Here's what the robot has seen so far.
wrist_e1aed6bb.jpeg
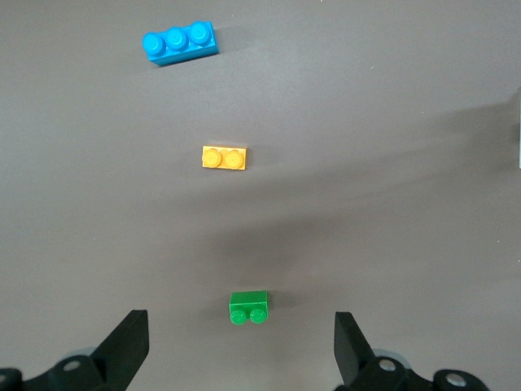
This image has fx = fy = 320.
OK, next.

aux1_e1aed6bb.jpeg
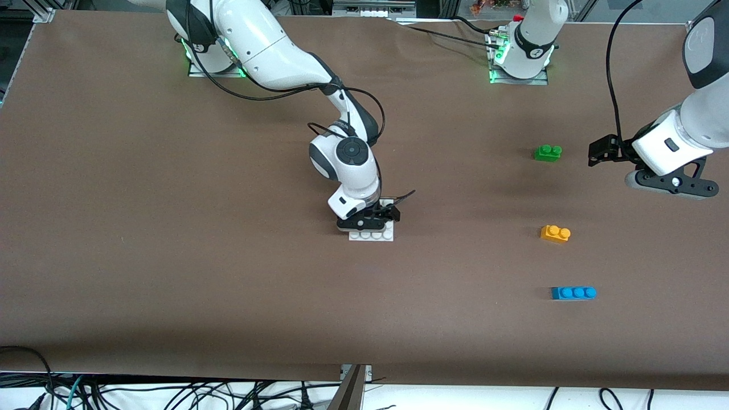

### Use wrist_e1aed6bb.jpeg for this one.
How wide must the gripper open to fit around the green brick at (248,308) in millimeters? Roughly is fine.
64 mm

